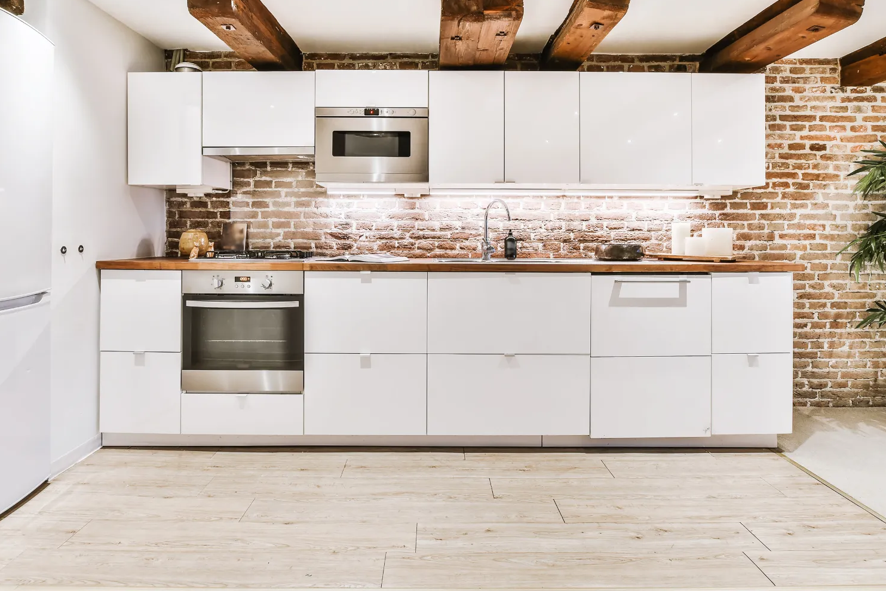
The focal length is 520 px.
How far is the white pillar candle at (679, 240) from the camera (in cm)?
328.1
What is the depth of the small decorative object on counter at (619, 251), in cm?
297.7
